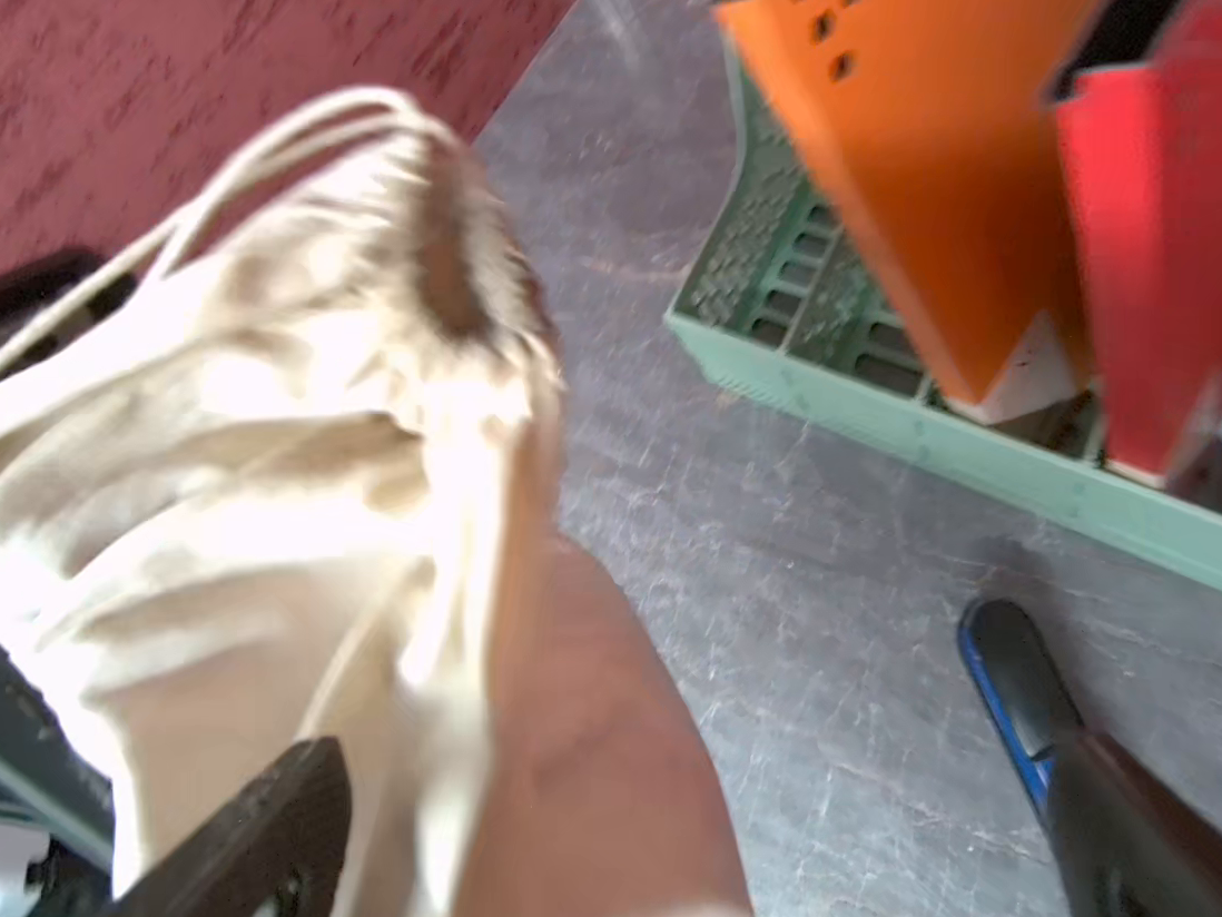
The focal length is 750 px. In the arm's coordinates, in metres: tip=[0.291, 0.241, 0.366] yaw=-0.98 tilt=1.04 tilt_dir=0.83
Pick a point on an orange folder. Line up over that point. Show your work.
Orange folder: at (940, 143)
Spot straight below the gripper: (948, 815)
Gap right in the image ~ 0.049 m
Gap up in the image ~ 0.201 m
Image right, in the arm's axes = (cos(yaw), sin(yaw)) = (cos(-0.98), sin(-0.98)) = (0.557, -0.830)
Image up, in the arm's axes = (-sin(yaw), cos(yaw)) = (0.830, 0.557)
Move = gap right * image right + gap up * image up = 0.049 * (0.557, -0.830) + 0.201 * (0.830, 0.557) = (0.194, 0.071) m
Goal = tip + move = (0.291, 0.241) + (0.194, 0.071) = (0.485, 0.312) m
Length of the move = sqrt(0.194**2 + 0.071**2) = 0.207 m
Lined up before the move (within 0.02 m)? 0.207 >= 0.02, so no
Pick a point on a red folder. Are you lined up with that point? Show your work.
Red folder: at (1181, 256)
Spot straight below the gripper: (948, 815)
Gap right in the image ~ 0.109 m
Gap up in the image ~ 0.135 m
Image right, in the arm's axes = (cos(yaw), sin(yaw)) = (cos(-0.98), sin(-0.98)) = (0.557, -0.830)
Image up, in the arm's axes = (-sin(yaw), cos(yaw)) = (0.830, 0.557)
Move = gap right * image right + gap up * image up = 0.109 * (0.557, -0.830) + 0.135 * (0.830, 0.557) = (0.173, -0.015) m
Goal = tip + move = (0.291, 0.241) + (0.173, -0.015) = (0.464, 0.226) m
Length of the move = sqrt(0.173**2 + (-0.015)**2) = 0.174 m
Lined up (within 0.02 m)? 0.174 >= 0.02, so no
